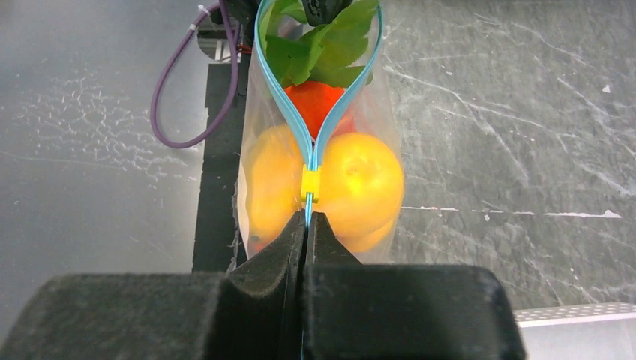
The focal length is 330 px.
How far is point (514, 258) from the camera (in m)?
0.411
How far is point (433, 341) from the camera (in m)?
0.029
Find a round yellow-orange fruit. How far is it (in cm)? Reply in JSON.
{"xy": [361, 172], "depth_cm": 21.6}
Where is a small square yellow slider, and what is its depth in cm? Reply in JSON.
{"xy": [310, 185], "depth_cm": 13.7}
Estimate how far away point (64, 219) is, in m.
0.416
